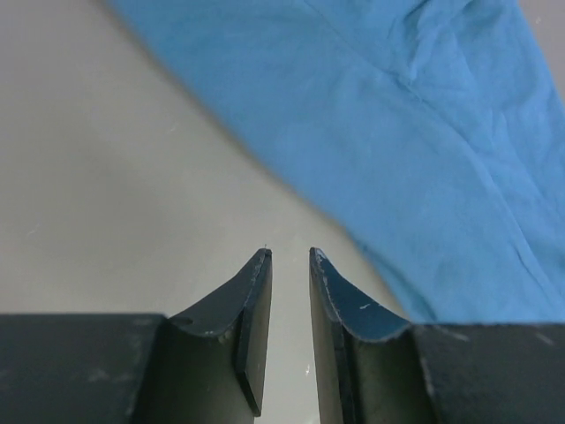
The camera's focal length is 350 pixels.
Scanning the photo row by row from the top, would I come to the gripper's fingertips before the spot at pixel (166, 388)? Yes.
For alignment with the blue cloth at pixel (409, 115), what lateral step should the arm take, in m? Looks like 0.084 metres to the right.
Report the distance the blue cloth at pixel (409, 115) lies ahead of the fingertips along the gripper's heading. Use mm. About 127 millimetres, forward only.
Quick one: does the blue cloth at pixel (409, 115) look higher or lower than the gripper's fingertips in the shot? In the shot, the blue cloth at pixel (409, 115) appears higher than the gripper's fingertips.
